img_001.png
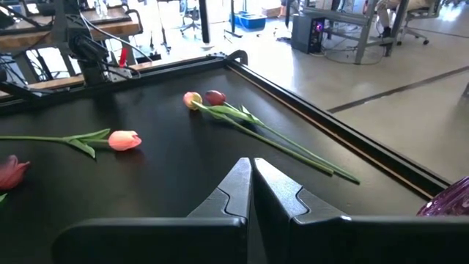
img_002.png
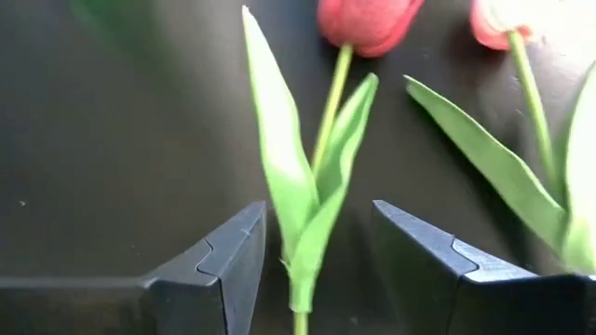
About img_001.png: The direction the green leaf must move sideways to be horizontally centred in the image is right.
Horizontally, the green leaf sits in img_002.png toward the right.
